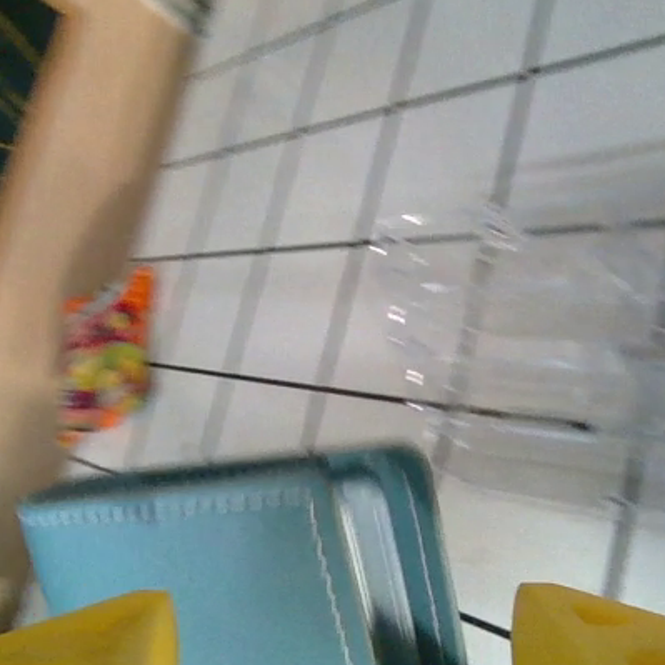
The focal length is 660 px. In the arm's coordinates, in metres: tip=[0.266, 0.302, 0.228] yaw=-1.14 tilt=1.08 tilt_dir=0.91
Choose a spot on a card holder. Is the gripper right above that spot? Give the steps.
Card holder: at (302, 569)
Going straight down, the gripper lands at: (371, 625)
Gap right in the image ≈ -0.004 m
Gap up in the image ≈ 0.007 m
Image right, in the arm's axes = (cos(yaw), sin(yaw)) = (cos(-1.14), sin(-1.14)) = (0.418, -0.909)
Image up, in the arm's axes = (-sin(yaw), cos(yaw)) = (0.909, 0.418)
Move = gap right * image right + gap up * image up = -0.004 * (0.418, -0.909) + 0.007 * (0.909, 0.418) = (0.005, 0.007) m
Target = tip + move = (0.266, 0.302) + (0.005, 0.007) = (0.271, 0.309) m
Distance to move = sqrt(0.005^2 + 0.007^2) = 0.009 m
Lined up (within 0.02 m)? 0.009 < 0.02, so yes
